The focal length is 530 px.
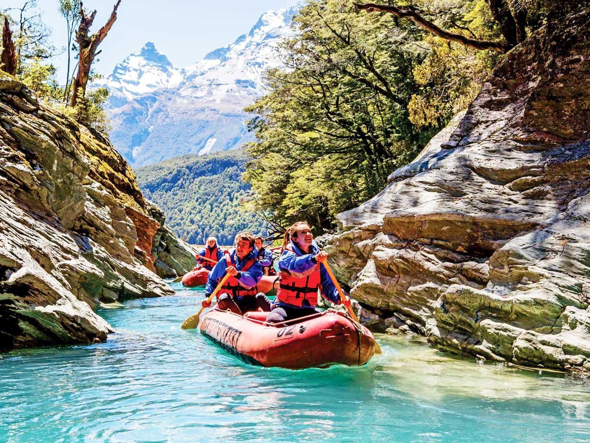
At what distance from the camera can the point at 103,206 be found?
16280mm

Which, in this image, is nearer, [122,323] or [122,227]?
[122,323]

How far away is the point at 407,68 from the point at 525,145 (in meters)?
10.8

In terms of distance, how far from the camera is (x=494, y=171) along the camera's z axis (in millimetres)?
9714

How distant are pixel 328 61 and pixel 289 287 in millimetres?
15562

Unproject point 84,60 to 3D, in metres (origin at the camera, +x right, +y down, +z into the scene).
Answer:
(-9.32, -7.15, 23.70)

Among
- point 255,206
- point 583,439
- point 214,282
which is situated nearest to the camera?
point 583,439

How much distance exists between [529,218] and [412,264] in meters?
2.15

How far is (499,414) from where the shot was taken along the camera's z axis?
5.12 meters

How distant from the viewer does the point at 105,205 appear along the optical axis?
1672cm

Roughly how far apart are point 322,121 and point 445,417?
18.8 m

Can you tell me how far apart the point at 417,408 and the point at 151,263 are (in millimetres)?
17383

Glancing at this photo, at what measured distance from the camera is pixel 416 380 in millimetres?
6645

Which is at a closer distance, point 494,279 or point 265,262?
point 494,279

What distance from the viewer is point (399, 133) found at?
20220mm

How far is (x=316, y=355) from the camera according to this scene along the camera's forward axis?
6654mm

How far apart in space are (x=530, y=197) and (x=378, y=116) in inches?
561

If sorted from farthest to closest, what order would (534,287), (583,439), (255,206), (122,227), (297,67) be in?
(255,206) > (297,67) > (122,227) > (534,287) > (583,439)

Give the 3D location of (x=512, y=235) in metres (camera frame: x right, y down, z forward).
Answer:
(3.52, 0.23, 8.59)

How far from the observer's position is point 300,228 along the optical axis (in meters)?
7.39

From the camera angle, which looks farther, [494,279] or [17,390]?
[494,279]

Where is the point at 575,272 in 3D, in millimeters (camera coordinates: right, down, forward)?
(3753, 681, 7092)

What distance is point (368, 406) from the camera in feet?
17.9
